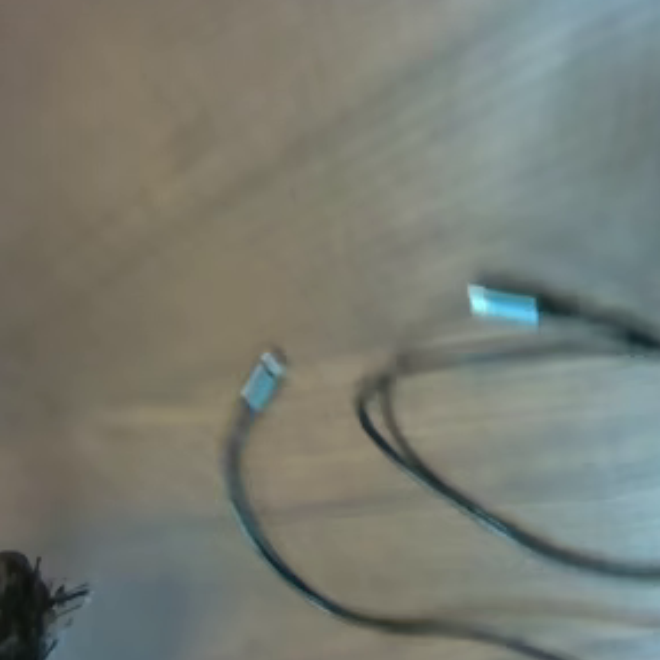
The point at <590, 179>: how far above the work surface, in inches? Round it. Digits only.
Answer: 0
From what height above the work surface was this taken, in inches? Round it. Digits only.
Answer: 11
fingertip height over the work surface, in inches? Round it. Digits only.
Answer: 9
